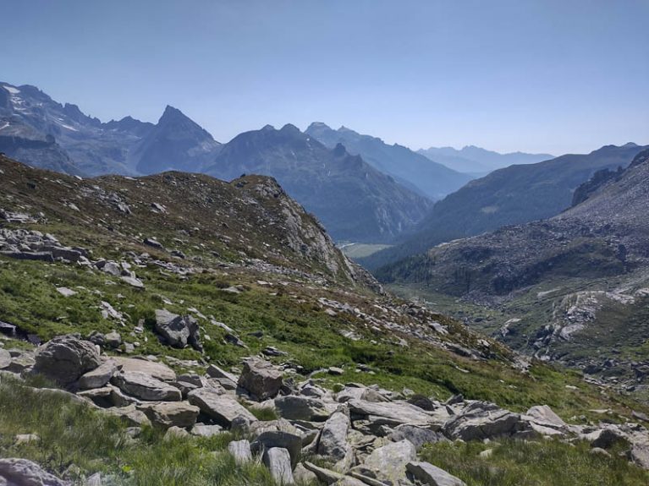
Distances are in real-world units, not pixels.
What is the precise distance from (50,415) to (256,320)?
2084 centimetres

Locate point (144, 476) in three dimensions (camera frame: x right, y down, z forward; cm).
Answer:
(-301, 391, 672)

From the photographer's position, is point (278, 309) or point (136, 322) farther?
point (278, 309)

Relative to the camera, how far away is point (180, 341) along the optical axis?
1969 cm

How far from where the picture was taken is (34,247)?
27.8 m

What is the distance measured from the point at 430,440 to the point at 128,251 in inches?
1330

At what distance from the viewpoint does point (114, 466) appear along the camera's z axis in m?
7.25

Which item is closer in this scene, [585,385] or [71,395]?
[71,395]

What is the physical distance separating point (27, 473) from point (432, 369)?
25394 mm

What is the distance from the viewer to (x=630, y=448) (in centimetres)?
1295

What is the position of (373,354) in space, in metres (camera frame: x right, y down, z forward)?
(3.43, 7.83, 28.14)

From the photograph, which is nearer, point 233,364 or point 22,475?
point 22,475

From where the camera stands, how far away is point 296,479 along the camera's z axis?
7.89m

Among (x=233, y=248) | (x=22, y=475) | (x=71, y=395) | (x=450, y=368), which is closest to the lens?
(x=22, y=475)

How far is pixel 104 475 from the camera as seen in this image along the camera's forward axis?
6770 millimetres

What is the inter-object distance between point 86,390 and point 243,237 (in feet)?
225

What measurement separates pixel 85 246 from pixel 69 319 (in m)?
19.2

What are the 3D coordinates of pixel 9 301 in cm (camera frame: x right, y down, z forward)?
(-1328, 247, 1695)

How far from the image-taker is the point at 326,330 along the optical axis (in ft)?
103

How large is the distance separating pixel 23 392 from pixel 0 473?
3.64m

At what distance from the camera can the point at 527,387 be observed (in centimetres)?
3117

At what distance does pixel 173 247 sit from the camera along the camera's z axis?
176 ft

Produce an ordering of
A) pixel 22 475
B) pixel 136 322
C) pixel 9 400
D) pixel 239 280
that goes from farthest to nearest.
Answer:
1. pixel 239 280
2. pixel 136 322
3. pixel 9 400
4. pixel 22 475
